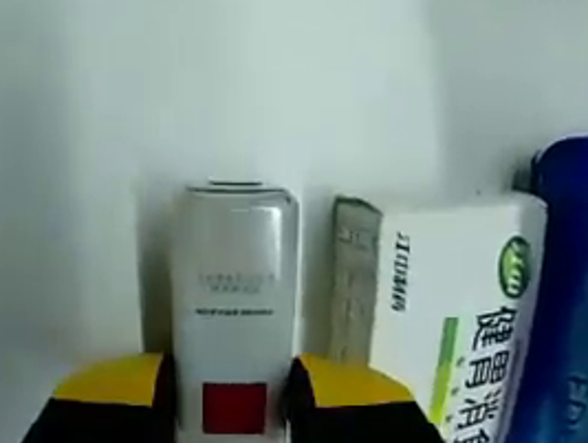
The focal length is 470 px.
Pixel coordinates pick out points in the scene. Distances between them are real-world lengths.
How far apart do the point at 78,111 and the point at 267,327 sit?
0.074 metres

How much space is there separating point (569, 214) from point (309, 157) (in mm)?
91

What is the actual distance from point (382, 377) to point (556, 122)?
131 mm

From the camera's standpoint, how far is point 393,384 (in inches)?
3.84

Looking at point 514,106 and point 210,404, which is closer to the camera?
point 210,404

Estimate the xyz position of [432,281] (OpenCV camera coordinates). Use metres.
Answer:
(0.037, 0.016, 0.120)

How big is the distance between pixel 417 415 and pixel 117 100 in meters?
0.106

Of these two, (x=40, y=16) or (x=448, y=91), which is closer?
(x=40, y=16)

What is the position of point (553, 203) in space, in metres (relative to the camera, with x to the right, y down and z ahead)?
(0.090, -0.003, 0.143)

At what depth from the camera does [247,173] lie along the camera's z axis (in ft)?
0.423

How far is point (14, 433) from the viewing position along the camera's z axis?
118 millimetres

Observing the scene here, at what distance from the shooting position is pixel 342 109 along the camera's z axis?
0.135 metres

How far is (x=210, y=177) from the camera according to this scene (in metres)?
0.126

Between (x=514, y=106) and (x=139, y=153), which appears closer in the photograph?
(x=139, y=153)

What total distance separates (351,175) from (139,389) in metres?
0.085

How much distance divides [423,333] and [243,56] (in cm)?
9.2

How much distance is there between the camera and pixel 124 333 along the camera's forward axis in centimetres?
12.4

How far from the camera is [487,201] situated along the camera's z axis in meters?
0.128

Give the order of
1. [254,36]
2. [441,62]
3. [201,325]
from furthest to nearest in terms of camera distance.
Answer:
[441,62], [254,36], [201,325]

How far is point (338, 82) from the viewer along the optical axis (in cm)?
13.4

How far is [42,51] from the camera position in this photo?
106 mm

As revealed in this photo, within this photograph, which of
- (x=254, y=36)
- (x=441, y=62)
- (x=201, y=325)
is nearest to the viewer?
(x=201, y=325)

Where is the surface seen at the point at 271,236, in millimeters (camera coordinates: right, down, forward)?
(-5, 3, 104)
